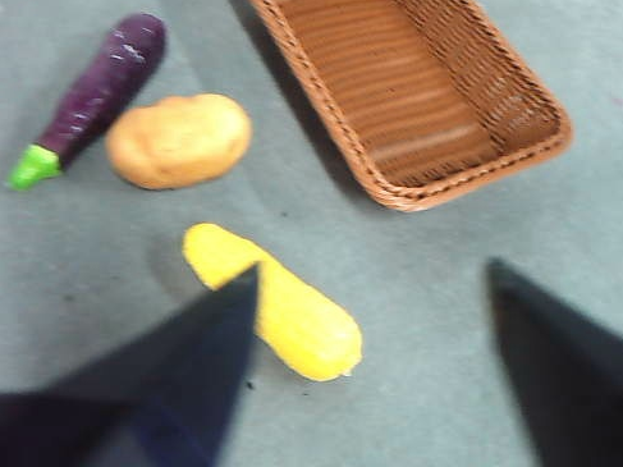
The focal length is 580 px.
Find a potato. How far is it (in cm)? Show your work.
Pixel: (177, 141)
Opposite edges: (110, 161), (251, 120)
Apparent size = sqrt((251 - 110)^2 + (161 - 120)^2) = 147 px
True size: about 9.6 cm
Depth = focal length * true size / apparent size = 580 * 9.6 / 147 = 37.9 cm
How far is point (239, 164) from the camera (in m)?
0.45
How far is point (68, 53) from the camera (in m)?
0.46
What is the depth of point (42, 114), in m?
0.43
